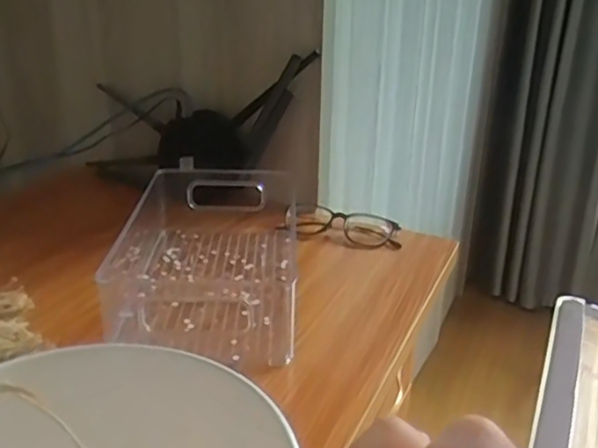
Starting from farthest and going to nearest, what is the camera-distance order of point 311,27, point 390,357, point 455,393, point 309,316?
1. point 455,393
2. point 311,27
3. point 309,316
4. point 390,357

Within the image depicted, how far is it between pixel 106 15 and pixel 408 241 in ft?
1.596

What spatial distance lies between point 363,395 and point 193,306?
0.604 feet

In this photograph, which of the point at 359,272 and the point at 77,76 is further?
the point at 77,76

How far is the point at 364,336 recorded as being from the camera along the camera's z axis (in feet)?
1.769

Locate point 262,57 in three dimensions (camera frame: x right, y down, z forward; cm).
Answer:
(-4.3, -19.7, 74.6)

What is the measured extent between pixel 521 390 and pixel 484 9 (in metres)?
0.961

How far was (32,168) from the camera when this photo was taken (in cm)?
92.5

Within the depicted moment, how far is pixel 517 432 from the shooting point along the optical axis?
1.604 meters

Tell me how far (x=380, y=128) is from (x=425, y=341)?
0.823 metres

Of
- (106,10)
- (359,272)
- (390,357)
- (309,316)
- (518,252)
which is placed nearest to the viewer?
(390,357)

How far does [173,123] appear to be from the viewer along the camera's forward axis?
2.634ft

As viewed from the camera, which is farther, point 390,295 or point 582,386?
point 582,386

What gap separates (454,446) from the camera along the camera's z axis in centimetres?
16.7

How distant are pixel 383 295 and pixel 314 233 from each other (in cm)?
16.1

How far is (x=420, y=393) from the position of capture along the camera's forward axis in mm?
1648

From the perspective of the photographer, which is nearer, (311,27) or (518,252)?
(311,27)

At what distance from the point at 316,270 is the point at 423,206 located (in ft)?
2.494

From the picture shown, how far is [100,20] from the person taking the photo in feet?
2.713

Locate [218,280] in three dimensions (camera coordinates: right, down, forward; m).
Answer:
(-0.078, 0.055, 0.612)

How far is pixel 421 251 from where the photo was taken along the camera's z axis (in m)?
0.691

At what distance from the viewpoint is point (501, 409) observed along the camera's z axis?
1.643m

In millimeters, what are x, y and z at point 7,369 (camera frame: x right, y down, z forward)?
(-127, 63, 277)
